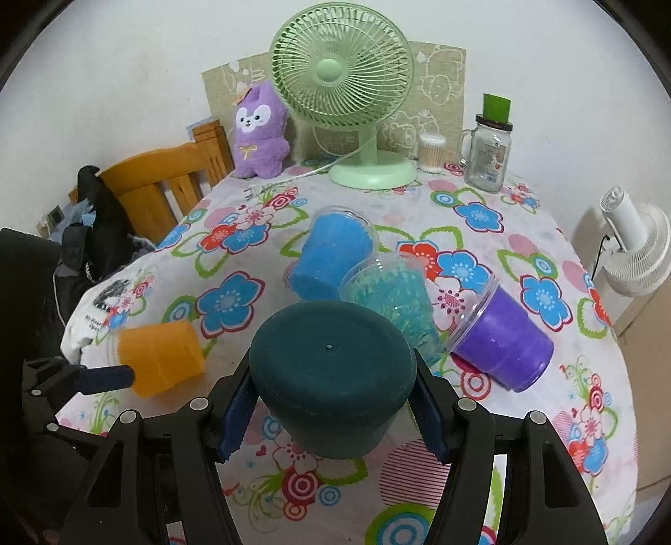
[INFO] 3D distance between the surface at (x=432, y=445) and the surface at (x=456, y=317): 187 millimeters.
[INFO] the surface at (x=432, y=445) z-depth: 69 millimeters.
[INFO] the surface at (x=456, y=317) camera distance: 233 millimeters.
